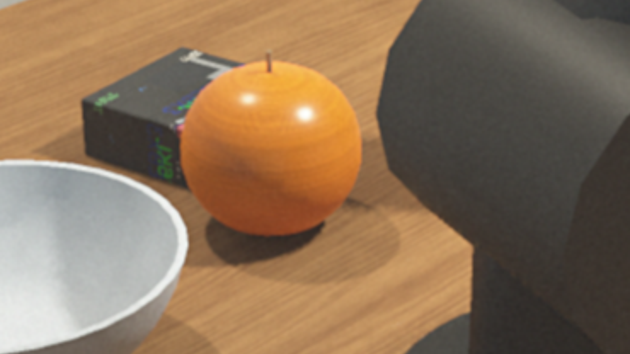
i need the depth for point (x=487, y=154)
A rough figure will do.
The depth is 560mm.
From the camera, how far is point (x=516, y=84)? A rough figure will do.
556mm, roughly.
Point (x=569, y=58) further away than point (x=457, y=251)?
No.
What distance separates point (x=506, y=116) from the camera? A rough figure will do.
553mm from the camera.
how far is point (x=506, y=116) from point (x=487, y=154) in real life
A rough figure will do.
14mm
What is the distance between the camera and point (x=504, y=245)? A rough figure will do.
Around 564mm.
Under 200mm from the camera, point (x=627, y=104)?
No.
I'm wondering how far point (x=516, y=84) is from point (x=457, y=251). A rough figure will do.
They're about 251mm apart.
